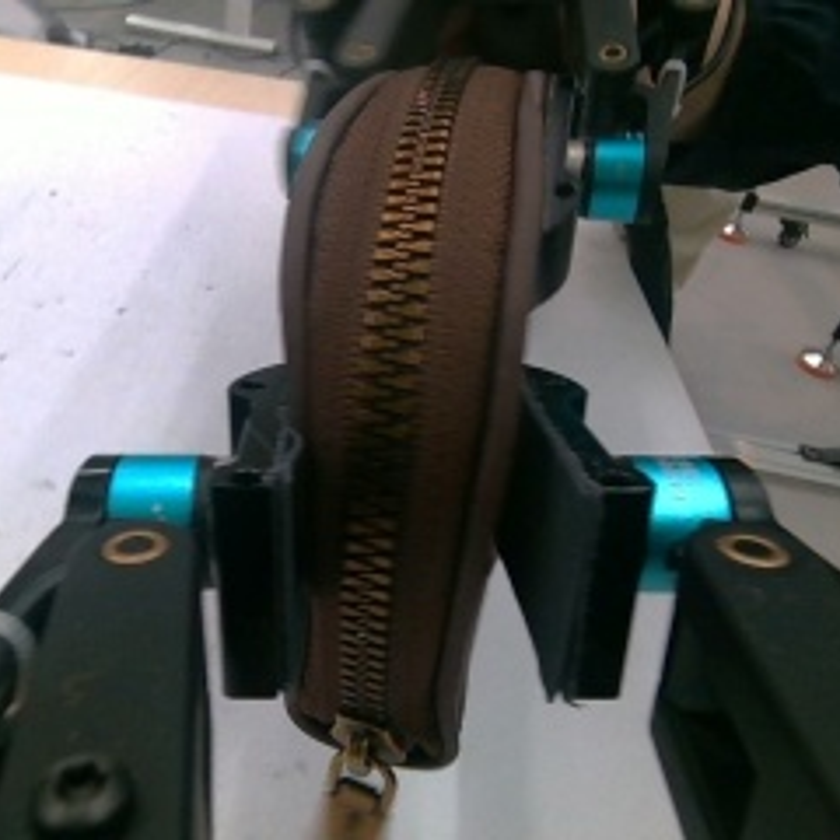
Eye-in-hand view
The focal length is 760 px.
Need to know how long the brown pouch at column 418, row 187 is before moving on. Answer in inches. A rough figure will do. ~3 in
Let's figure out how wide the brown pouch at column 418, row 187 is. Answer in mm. ~25 mm
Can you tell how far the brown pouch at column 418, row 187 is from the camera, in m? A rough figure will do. ~0.08 m
